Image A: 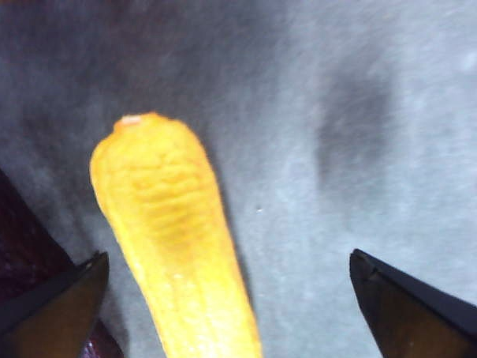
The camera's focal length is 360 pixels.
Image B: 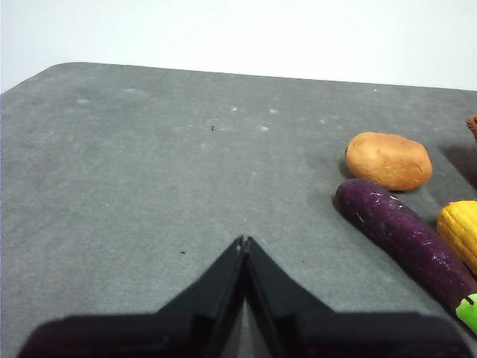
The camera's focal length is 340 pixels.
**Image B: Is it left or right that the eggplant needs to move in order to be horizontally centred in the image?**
Left.

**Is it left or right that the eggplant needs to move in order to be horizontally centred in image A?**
Right.

